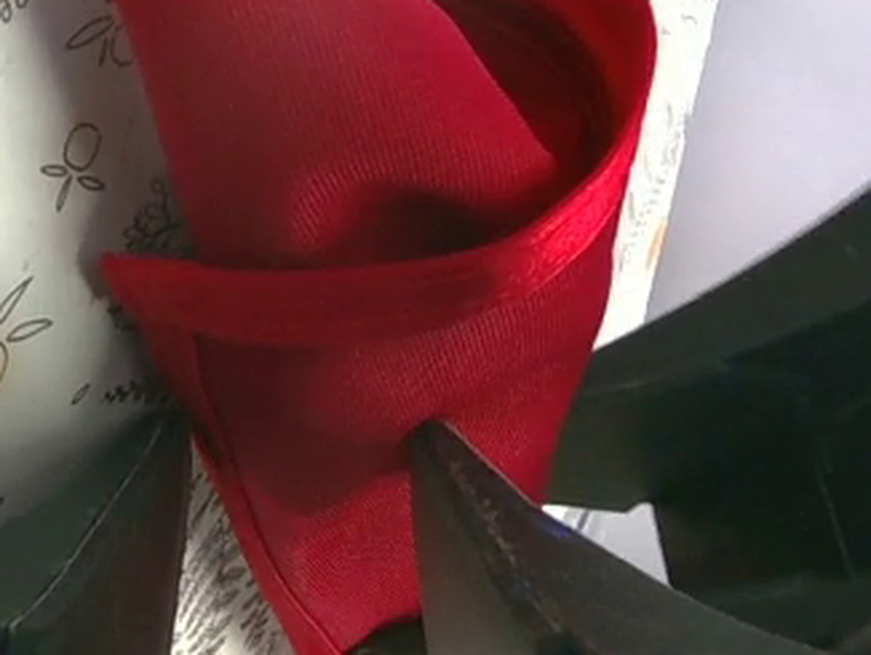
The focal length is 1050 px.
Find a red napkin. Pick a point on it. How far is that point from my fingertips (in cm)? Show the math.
Where the fingertips would meet: pixel (295, 439), depth ≈ 14.9 cm
Red napkin: pixel (394, 41), depth ≈ 11.7 cm
Forward = object depth - fingertip depth = 11.7 - 14.9 = -3.2 cm
Right of the fingertips ≈ 1.1 cm
Down from the fingertips ≈ -4.8 cm
Straight-line distance = √(forward² + right² + down²) = √((-3.2)² + 1.1² + (-4.8)²) = 5.9 cm
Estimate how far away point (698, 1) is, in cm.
46.2
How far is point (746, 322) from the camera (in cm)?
19.1
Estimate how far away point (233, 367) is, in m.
0.133
